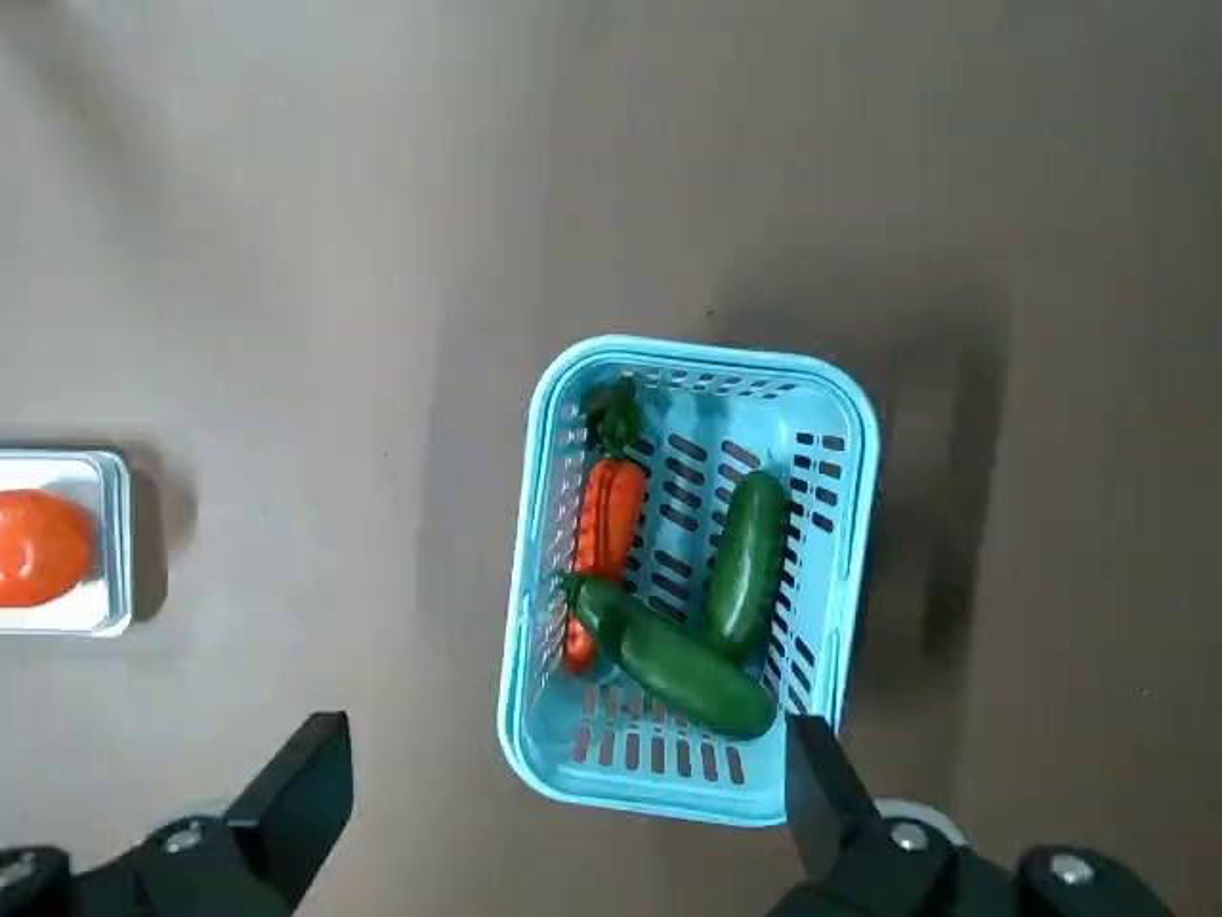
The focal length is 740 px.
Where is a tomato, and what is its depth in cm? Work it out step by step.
Position in the image: (39, 545)
Edges: (47, 493), (47, 602)
Size in the image = 602 - 493 = 109 px
True size: about 7.8 cm
Distance = focal length * true size / size in the image = 740 * 7.8 / 109 = 53.0 cm
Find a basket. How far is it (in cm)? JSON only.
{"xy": [545, 480], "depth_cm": 43.1}
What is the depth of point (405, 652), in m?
0.594
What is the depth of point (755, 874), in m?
0.591
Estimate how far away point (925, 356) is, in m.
0.560
